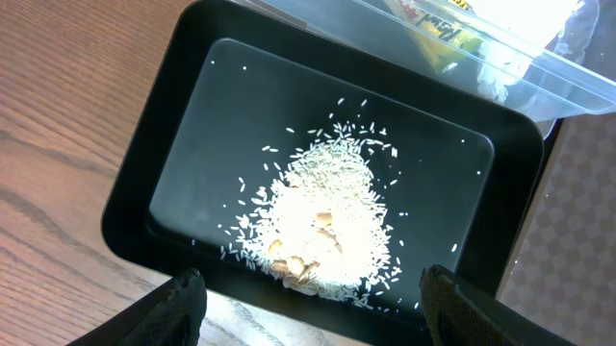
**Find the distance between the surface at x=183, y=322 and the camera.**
About 81 millimetres.

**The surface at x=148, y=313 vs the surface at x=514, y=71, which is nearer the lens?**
The surface at x=148, y=313.

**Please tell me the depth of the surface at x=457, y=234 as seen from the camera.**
About 253 millimetres.

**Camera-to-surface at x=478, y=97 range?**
About 218 millimetres.

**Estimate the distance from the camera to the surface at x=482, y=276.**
About 233 millimetres.

